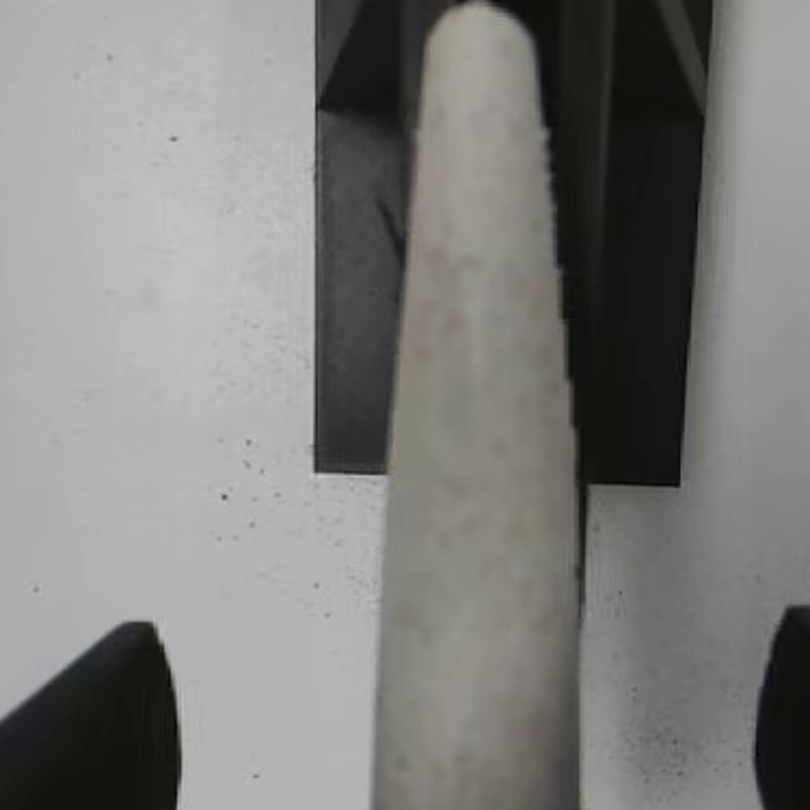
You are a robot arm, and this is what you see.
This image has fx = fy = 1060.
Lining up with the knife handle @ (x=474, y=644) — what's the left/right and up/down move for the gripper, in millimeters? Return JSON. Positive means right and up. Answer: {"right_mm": -1, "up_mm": 24}
